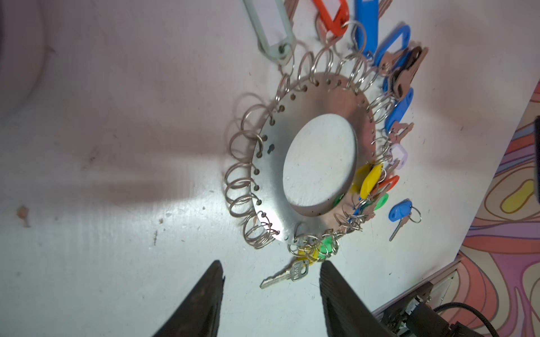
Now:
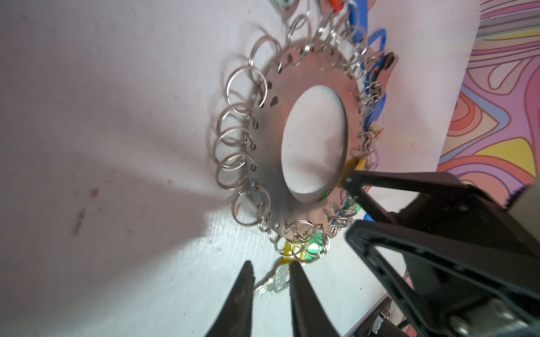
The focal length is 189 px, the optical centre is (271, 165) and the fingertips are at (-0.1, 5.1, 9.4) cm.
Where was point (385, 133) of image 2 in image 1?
[416, 127]
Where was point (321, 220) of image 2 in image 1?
[331, 225]
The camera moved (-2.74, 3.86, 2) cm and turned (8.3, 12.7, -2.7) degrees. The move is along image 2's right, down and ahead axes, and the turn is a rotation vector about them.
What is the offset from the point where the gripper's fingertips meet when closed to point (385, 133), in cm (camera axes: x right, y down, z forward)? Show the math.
Match in image 1: (416, 127)
Lens distortion: small
Without the rotation = (416, 127) rotated by (-8.3, -12.7, 2.7) degrees = (358, 163)
Disparity in y = 163 − 133 = 30 px
Pixels from centre = 163 − 165 = -2 px
Depth = (focal length × move down − pixels from centre × move ahead) ÷ disparity = (189 × 3.86 − (-2) × 2) ÷ 30 = (729.54 − (-4)) ÷ 30 = 733.54 ÷ 30 = 24.5 cm
Right of the camera ≈ 14.8 cm
Down from the camera ≈ -3.9 cm
From the fingertips = (right, down, depth) − fingertips = (14.8, -3.9, 24.5) − (-0.1, 5.1, 9.4) = (14.9, -9.0, 15.1) cm
Between the fingers? no
